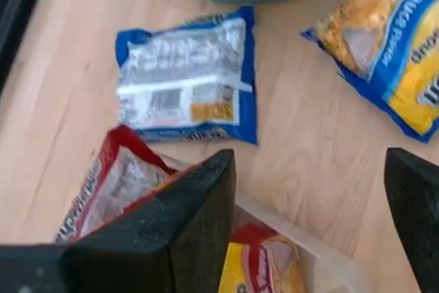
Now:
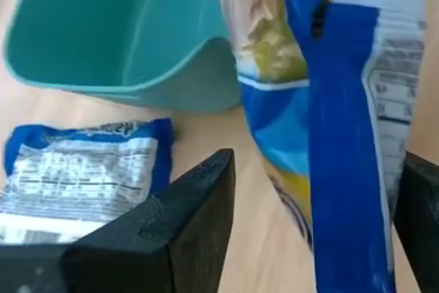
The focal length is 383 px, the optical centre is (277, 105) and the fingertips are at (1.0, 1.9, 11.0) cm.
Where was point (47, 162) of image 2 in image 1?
[158, 47]
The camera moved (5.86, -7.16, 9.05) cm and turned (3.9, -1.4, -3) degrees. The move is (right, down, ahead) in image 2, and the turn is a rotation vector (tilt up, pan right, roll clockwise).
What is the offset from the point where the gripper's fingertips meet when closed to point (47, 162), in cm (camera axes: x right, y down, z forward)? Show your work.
Match in image 1: (158, 47)
Lens distortion: small
Without the rotation = (158, 47) rotated by (-3.9, 1.4, 3) degrees = (172, 68)
Parallax in x = 172 - 47 = 125 px
Pixels from centre = 172 - 277 = -105 px
Depth = (focal length * move right - pixels from centre * move ahead) / parallax = (383 * 5.86 - (-105) * 9.05) / 125 = (2244.38 - (-950.25)) / 125 = 3194.63 / 125 = 25.6 cm
Right of the camera: about -15.6 cm
Down from the camera: about 3.9 cm
From the fingertips = (right, down, depth) - fingertips = (-15.6, 3.9, 25.6) - (1.0, 1.9, 11.0) = (-16.6, 2.0, 14.6) cm
Between the fingers? no
